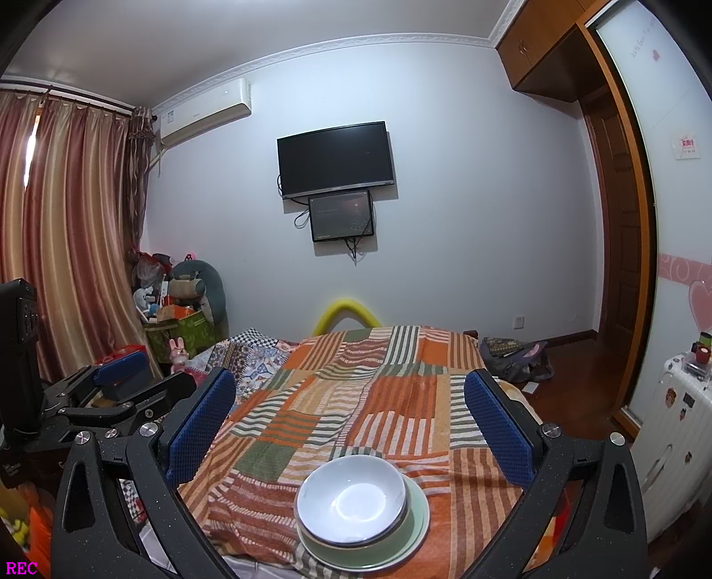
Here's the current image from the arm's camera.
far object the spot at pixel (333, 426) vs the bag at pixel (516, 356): The bag at pixel (516, 356).
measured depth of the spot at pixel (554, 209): 1.55 m.
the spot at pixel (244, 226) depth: 1.84 m.
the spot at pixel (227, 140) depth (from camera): 1.73 m.
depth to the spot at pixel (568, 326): 1.72 m.
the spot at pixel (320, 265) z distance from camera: 1.84 m.
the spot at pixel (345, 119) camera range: 1.61 m.
